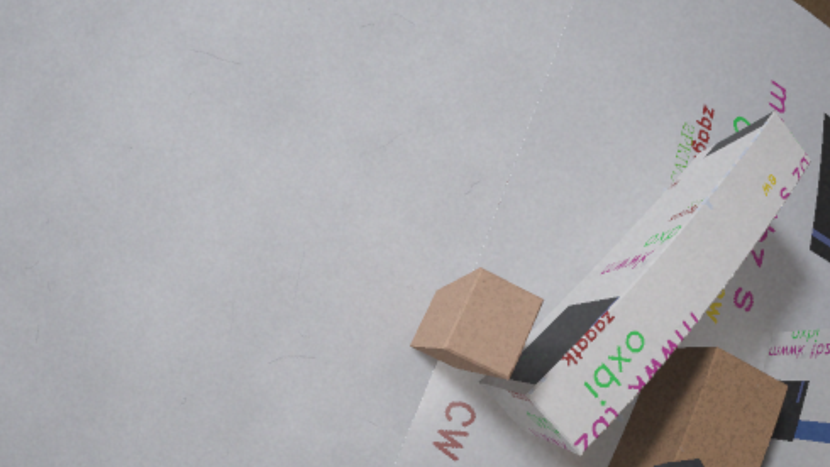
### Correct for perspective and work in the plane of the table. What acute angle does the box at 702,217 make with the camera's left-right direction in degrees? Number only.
42

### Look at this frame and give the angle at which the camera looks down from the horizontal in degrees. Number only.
77

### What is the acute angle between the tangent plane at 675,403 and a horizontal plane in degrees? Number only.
90

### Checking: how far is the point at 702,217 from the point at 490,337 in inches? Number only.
3.9

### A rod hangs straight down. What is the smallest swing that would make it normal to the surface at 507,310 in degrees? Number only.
0

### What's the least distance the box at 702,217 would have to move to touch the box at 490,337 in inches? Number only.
0.5

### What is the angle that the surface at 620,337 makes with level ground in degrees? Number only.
0

